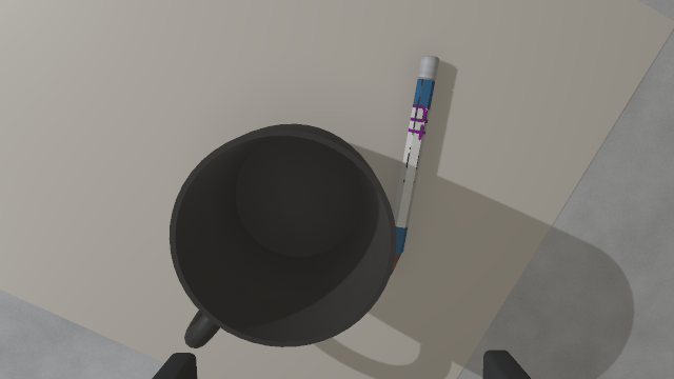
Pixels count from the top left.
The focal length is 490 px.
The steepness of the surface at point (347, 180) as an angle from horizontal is 0 deg.
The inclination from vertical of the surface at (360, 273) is 2 deg.
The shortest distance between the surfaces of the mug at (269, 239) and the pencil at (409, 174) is 1.7 cm.
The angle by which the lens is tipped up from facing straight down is 11 deg.
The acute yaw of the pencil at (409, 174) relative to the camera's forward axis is 10 deg.
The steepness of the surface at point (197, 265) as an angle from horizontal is 89 deg.
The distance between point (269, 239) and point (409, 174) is 8.8 cm.
